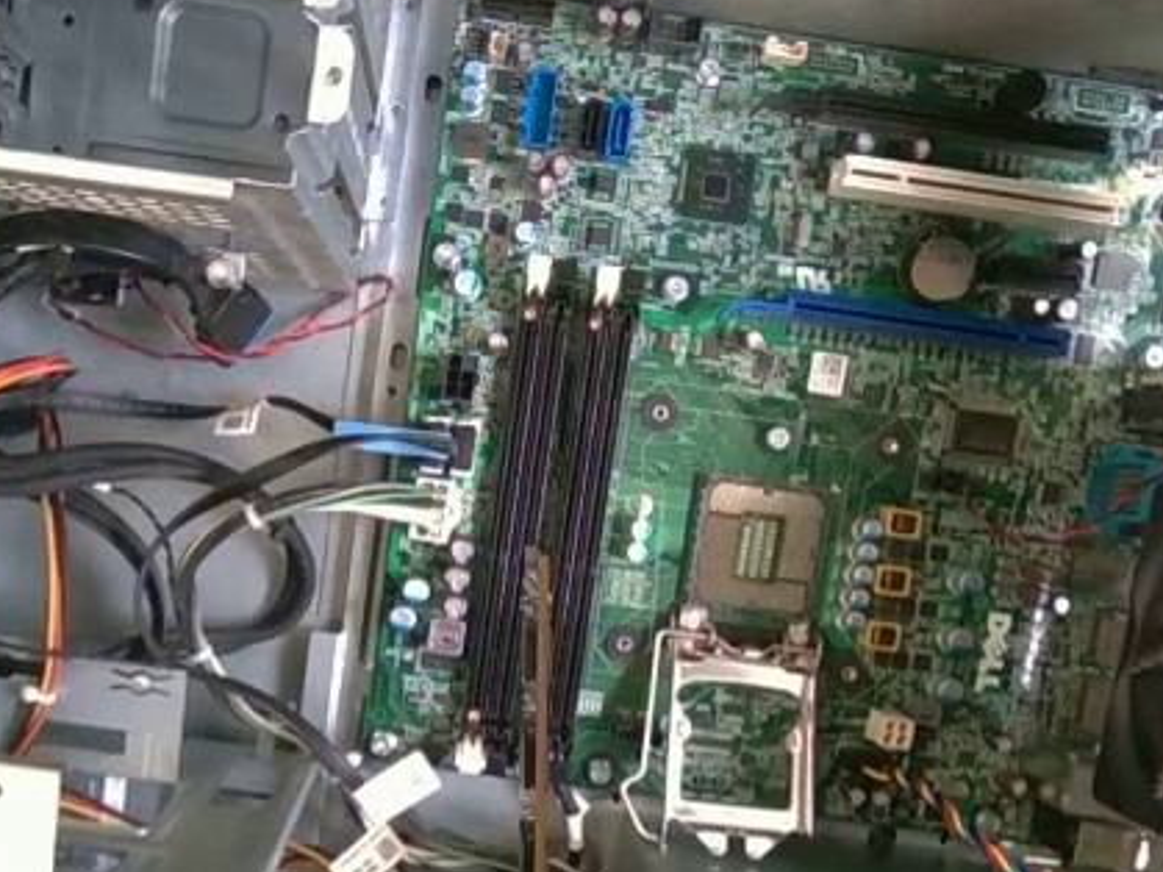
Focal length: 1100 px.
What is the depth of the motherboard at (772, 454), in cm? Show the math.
True size ≈ 24.6 cm
Edges: (707, 828), (845, 46)
Apparent size = √((845 − 707)² + (828 − 46)²) = 794 px
Depth = focal length × true size / apparent size = 1100 × 24.6 / 794 = 34.1 cm
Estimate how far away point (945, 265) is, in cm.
34.1
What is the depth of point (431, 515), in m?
0.324
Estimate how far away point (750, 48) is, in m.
0.335
